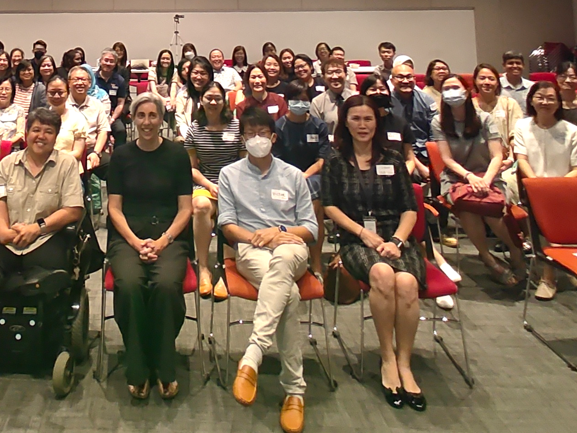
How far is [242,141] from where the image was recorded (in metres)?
3.95

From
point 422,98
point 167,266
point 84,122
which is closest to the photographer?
point 167,266

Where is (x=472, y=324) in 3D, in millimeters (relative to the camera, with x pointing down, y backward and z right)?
(605, -3665, 969)

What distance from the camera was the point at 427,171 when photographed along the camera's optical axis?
14.7 feet

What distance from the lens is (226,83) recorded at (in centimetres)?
643

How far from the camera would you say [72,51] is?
6.39 m

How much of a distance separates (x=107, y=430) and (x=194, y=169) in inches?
88.6

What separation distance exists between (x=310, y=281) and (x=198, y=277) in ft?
2.09

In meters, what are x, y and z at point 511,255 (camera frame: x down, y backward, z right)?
(0.25, -4.40, 1.41)

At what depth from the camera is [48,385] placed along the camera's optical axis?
2382 millimetres

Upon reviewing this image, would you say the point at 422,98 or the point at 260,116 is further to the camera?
the point at 422,98

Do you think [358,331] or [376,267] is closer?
[376,267]

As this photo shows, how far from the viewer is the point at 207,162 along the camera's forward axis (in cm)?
396

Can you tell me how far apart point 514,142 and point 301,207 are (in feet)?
7.36

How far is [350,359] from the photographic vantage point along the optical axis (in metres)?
3.03

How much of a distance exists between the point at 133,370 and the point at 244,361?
47cm

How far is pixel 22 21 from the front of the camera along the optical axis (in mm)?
9057

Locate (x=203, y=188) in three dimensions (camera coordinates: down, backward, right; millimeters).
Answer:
(-182, -3591, -577)

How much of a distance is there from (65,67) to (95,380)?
554 cm

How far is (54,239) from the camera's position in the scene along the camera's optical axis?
2517 millimetres

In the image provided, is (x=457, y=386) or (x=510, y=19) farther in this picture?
(x=510, y=19)

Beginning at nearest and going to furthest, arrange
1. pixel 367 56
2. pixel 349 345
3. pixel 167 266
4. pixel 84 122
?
1. pixel 167 266
2. pixel 349 345
3. pixel 84 122
4. pixel 367 56

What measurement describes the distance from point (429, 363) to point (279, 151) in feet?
5.68
